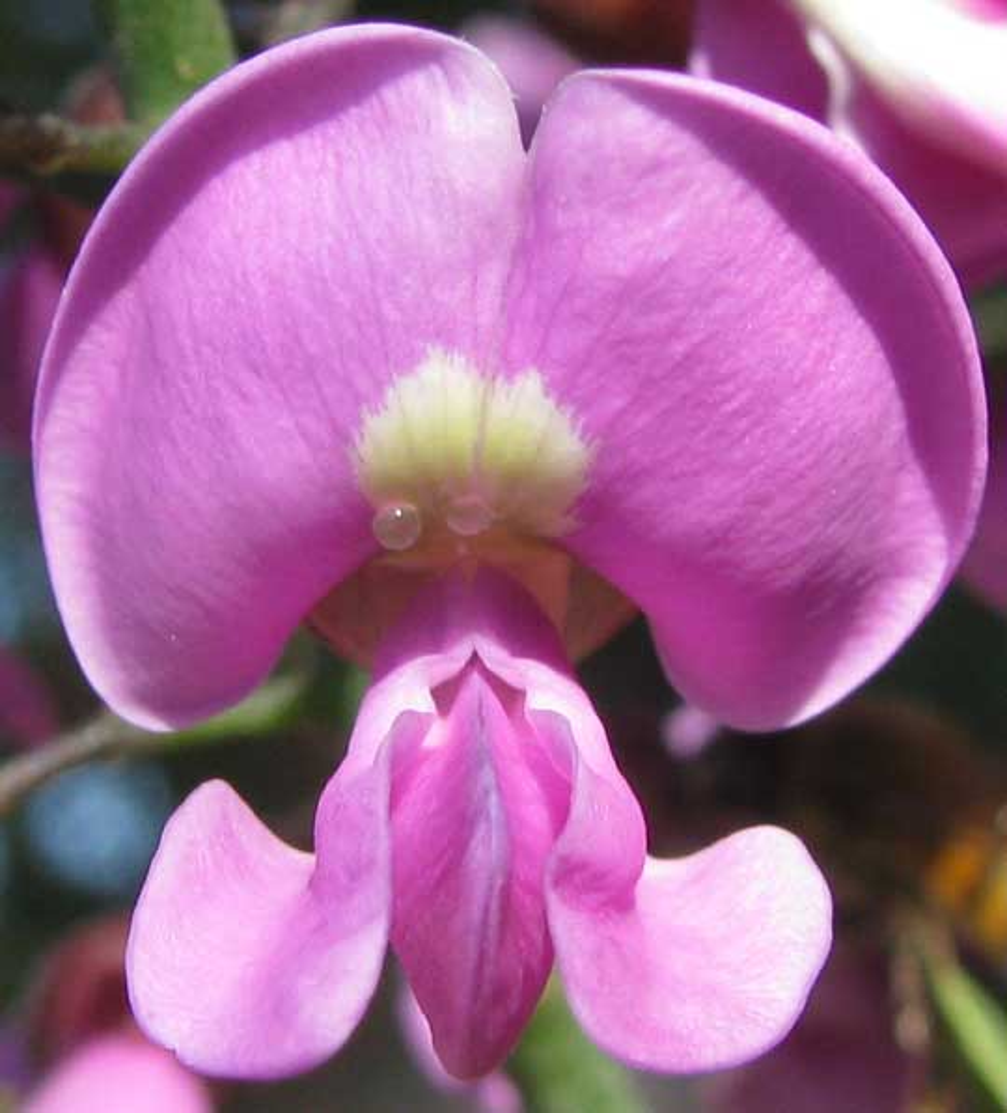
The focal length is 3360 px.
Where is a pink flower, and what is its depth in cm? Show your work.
Pixel: (491, 526)
Edge pixels: (439, 1056), (573, 79)
Size in the image = √((573 - 439)² + (1056 - 79)²) = 986 px
Real size ≈ 1.5 cm
Distance from the camera = focal length · real size / size in the image = 3360 · 1.5 / 986 = 5.1 cm
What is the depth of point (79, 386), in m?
0.053
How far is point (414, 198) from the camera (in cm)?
5.2
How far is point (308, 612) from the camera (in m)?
0.057
